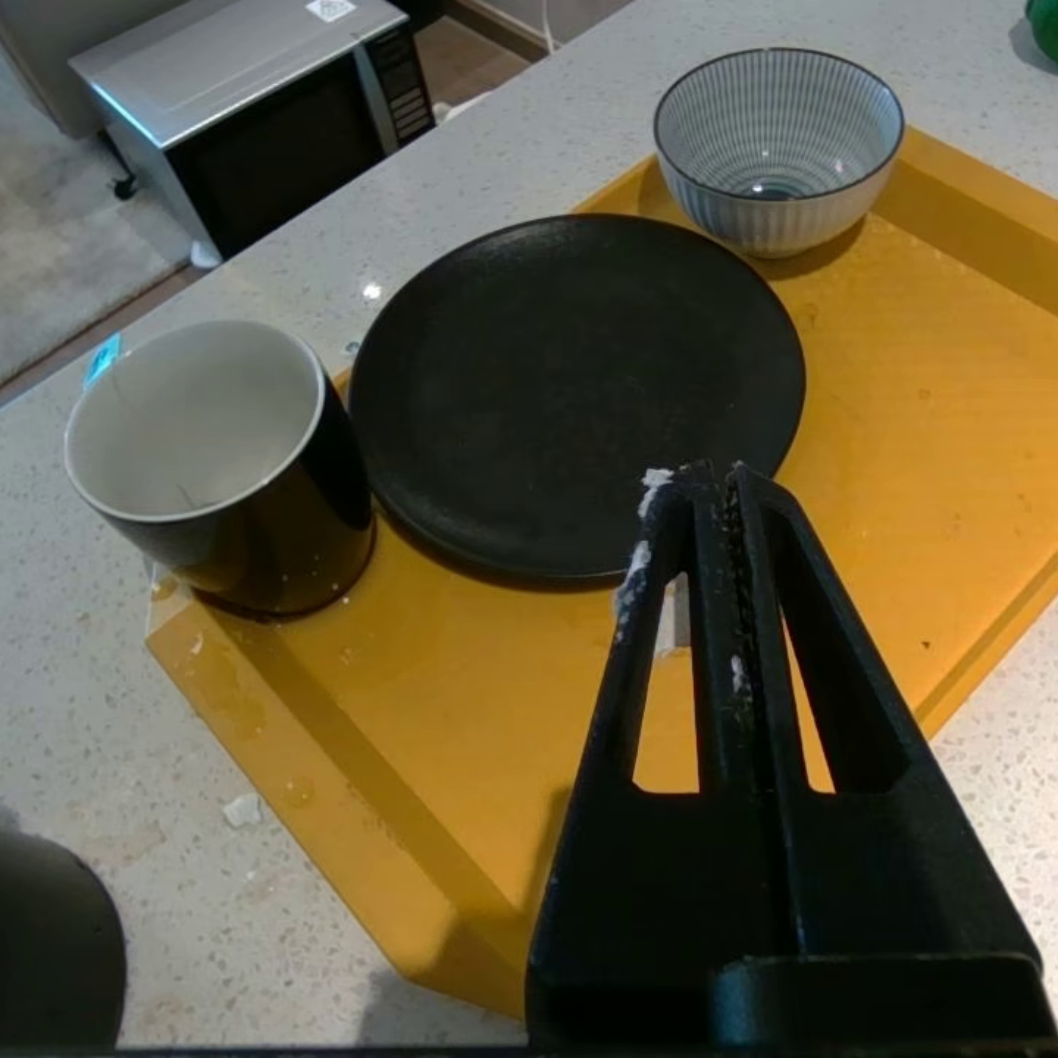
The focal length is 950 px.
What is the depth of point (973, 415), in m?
0.426
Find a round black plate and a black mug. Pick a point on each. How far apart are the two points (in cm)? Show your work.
Round black plate: pixel (582, 354), depth ≈ 44.4 cm
Black mug: pixel (210, 443), depth ≈ 37.4 cm
Difference across the image ≈ 15.2 cm
Depth difference = 44.4 - 37.4 = 7.0 cm
Straight-line distance = sqrt(difference across the image^2 + depth difference^2) = sqrt(15.2^2 + 7.0^2) = 16.7 cm
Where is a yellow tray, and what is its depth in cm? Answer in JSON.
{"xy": [1014, 384], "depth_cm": 43.5}
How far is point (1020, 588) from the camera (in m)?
0.378
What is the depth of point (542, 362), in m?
0.442
